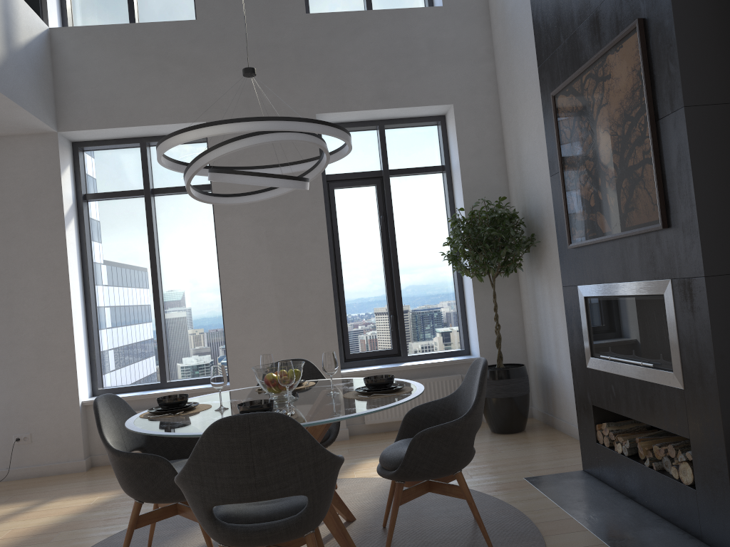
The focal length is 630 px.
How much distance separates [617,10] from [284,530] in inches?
113

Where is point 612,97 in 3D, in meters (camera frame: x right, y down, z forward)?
(1.28, -0.91, 3.26)

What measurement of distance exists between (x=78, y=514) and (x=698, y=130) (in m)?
4.32

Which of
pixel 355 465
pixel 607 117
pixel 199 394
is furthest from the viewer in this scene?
pixel 199 394

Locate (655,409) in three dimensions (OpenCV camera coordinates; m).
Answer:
(1.46, 0.68, 3.17)

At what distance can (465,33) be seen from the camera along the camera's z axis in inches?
237

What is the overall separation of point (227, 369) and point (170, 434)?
340cm

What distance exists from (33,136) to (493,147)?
4.18 meters

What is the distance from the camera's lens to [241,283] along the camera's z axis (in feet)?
18.7

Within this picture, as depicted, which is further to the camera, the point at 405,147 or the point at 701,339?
the point at 405,147

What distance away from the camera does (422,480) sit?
3019 millimetres

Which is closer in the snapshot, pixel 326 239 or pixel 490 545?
pixel 490 545

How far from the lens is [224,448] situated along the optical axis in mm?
2223

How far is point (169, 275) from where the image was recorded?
6105 millimetres

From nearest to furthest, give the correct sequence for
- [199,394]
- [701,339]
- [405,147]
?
[701,339]
[199,394]
[405,147]

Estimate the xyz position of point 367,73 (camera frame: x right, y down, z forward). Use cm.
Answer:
(2, -187, 591)

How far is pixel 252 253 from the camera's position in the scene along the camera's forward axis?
5.73 metres

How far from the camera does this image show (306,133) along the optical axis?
10.1 ft

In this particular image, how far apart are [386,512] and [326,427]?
719 millimetres

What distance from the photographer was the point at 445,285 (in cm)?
635

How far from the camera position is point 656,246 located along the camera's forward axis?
3016 mm

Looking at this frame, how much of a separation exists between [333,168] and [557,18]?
2903mm

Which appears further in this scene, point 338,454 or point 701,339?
point 338,454
